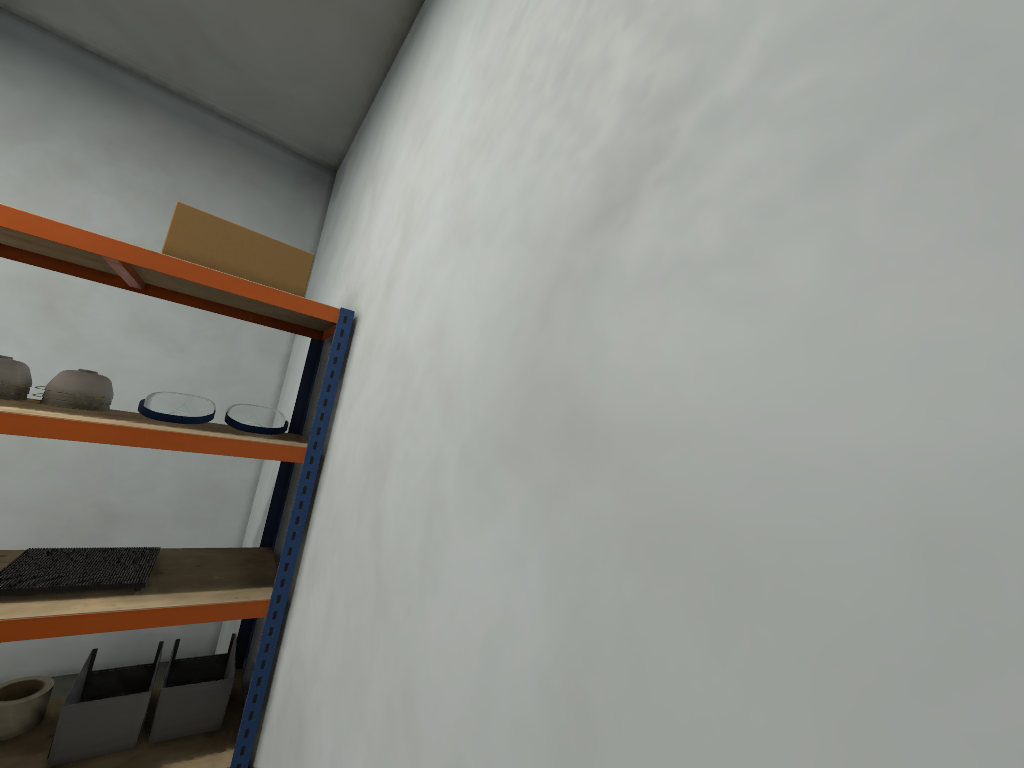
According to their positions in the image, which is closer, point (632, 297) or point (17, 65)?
point (632, 297)

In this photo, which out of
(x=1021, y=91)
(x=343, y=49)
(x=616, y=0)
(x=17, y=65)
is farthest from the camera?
(x=17, y=65)

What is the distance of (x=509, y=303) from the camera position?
47.6cm

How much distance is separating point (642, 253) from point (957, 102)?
174 millimetres

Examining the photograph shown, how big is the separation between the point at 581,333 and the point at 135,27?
2.474 m

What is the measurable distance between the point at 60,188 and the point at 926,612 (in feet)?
9.214

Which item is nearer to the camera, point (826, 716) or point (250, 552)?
point (826, 716)

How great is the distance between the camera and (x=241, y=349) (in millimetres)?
2114

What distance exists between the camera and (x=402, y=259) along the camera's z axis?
878mm

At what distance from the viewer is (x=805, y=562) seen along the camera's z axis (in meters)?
0.198

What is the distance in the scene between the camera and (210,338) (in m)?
2.039

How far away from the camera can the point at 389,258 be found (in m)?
0.969

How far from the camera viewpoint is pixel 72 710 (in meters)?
0.881

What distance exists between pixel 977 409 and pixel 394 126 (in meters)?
1.500

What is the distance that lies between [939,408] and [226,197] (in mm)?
2713

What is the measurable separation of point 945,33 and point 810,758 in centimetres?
35.2

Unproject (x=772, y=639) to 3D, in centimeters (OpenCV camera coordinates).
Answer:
(13.1, 12.8, 20.2)

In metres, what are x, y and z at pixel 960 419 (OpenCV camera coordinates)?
(0.186, 0.015, 0.167)

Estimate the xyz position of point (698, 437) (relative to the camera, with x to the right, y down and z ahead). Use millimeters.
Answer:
(118, 34, 255)

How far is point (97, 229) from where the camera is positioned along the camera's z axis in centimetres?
180.6

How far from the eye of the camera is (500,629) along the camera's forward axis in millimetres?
364

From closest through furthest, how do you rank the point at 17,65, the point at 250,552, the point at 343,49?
the point at 250,552, the point at 343,49, the point at 17,65

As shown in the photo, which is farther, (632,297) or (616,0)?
(616,0)
